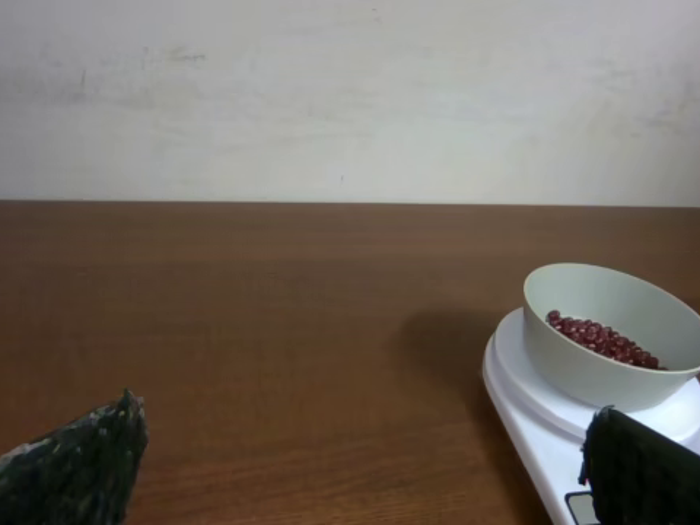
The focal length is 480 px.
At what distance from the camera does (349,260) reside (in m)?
0.506

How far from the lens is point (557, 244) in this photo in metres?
0.590

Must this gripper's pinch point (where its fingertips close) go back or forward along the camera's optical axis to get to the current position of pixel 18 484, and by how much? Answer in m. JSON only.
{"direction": "back", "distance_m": 0.030}

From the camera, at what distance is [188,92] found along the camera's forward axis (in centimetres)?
54.2

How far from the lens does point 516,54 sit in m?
0.584

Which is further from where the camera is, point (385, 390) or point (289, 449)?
point (385, 390)

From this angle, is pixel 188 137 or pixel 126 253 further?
pixel 188 137

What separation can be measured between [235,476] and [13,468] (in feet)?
0.755

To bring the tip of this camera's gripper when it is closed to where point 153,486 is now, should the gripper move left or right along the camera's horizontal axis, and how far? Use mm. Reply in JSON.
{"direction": "left", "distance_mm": 113}

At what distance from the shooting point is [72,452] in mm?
75

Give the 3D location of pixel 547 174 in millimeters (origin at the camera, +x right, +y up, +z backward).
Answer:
(289, 129, -677)

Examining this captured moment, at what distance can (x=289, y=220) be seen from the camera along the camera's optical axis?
0.580 meters

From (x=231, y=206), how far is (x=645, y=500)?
0.569 metres

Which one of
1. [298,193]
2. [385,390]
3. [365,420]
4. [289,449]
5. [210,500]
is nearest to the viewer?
[210,500]

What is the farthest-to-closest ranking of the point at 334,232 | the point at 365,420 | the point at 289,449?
the point at 334,232, the point at 365,420, the point at 289,449

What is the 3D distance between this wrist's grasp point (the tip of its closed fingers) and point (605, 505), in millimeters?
49

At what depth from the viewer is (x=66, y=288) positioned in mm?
423

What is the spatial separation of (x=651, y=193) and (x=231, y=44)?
65.6 centimetres

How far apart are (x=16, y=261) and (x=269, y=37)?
0.341 meters

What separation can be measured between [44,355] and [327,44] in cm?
41.8

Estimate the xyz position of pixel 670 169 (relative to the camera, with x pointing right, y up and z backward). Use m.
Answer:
(0.501, 0.145, -0.712)

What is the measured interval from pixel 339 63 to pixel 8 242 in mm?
395

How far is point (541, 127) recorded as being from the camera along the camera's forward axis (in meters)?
0.639

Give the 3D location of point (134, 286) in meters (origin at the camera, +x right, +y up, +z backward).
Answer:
(-0.193, -0.022, -0.434)

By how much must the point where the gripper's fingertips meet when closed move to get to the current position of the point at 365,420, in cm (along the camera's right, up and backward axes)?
(0.7, -7.3, -22.4)

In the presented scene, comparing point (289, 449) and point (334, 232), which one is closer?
point (289, 449)

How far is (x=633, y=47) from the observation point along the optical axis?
1.986 ft
